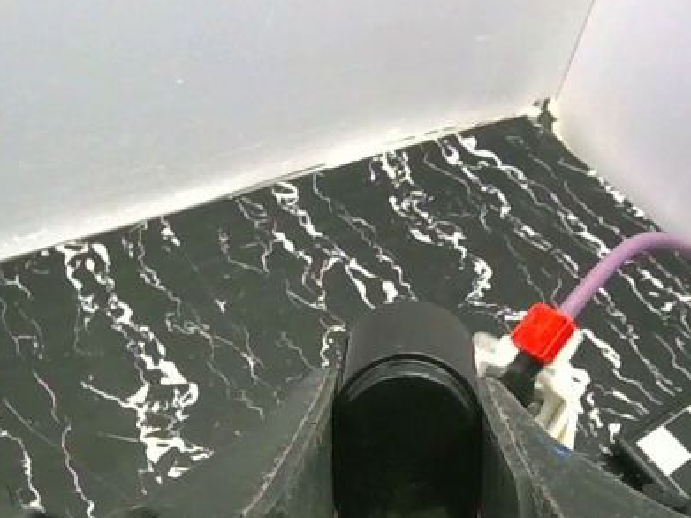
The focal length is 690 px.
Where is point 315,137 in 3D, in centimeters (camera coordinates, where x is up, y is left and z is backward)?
(13.4, 3.1, -78.9)

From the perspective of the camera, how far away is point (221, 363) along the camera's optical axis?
59.8 cm

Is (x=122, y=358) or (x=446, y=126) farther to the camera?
(x=446, y=126)

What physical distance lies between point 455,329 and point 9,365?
532mm

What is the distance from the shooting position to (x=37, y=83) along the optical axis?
0.592 meters

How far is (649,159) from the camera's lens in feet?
2.753

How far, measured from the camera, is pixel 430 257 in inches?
28.34

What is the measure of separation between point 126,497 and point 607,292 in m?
0.502

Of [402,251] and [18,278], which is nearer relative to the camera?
[18,278]

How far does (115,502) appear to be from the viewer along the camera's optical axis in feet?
1.651

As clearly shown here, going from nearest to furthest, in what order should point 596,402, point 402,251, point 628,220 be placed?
point 596,402, point 402,251, point 628,220

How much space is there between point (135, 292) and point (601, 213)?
1.732ft

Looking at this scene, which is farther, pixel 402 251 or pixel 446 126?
pixel 446 126

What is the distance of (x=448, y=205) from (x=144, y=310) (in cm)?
34.6

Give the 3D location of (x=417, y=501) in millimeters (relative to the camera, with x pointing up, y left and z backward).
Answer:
(-45, -13, -125)

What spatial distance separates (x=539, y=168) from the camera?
0.855 meters

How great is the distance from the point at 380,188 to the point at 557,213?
0.686ft

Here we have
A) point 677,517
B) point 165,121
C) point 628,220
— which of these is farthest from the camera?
point 628,220

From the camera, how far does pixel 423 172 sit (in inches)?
32.24

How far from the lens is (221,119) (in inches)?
27.84

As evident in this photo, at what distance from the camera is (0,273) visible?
0.642 m

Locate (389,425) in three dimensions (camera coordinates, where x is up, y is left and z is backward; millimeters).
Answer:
(-29, -8, -121)

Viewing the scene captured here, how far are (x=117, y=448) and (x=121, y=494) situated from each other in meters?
0.039
